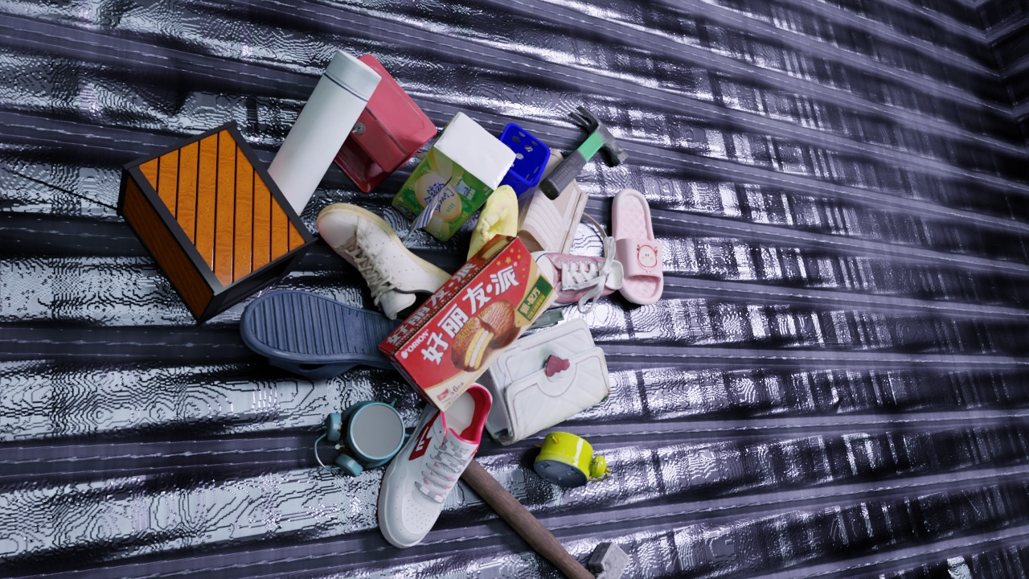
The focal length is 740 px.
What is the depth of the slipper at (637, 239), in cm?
130.6
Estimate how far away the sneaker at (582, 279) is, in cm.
115.7
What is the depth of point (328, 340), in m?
0.924
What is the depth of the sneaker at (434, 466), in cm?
98.0
